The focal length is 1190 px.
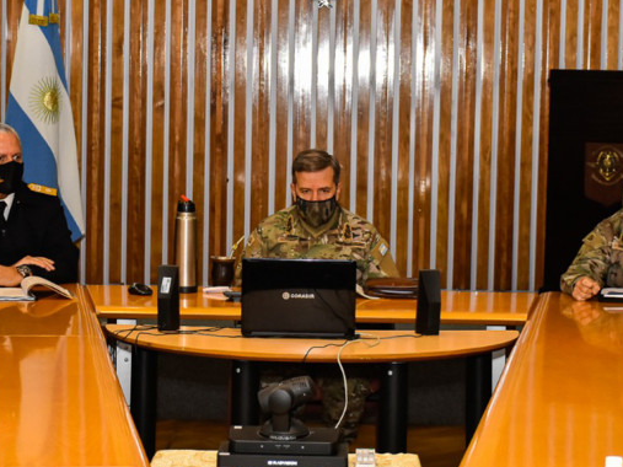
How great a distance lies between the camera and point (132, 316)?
4764 millimetres

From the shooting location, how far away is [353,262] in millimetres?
3852

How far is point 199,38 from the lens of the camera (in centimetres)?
791

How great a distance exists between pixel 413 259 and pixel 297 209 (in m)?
2.73

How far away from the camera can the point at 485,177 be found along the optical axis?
26.1ft

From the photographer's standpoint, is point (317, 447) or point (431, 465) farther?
point (431, 465)

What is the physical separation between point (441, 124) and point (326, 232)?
2.74 m

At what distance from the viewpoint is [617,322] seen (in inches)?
170

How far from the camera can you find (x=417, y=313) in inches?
163

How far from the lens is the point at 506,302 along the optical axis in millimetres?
5203

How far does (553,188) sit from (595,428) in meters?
4.37

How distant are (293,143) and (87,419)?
561 centimetres

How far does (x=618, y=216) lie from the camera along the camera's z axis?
5231 mm

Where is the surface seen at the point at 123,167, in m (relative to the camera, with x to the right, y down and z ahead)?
(-1.26, -0.44, 7.97)

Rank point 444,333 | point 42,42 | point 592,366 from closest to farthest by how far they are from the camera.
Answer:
1. point 592,366
2. point 444,333
3. point 42,42

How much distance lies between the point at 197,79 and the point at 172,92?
0.63 feet

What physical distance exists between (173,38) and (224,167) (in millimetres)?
917

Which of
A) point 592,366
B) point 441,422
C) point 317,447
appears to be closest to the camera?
point 317,447

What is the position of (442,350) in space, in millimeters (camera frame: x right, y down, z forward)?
(423, 377, 3809)

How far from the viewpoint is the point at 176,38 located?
7.91 meters

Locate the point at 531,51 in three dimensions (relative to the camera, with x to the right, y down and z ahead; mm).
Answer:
(1462, -1213, 7879)

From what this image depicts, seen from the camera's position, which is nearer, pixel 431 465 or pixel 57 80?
pixel 431 465

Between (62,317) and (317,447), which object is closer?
(317,447)
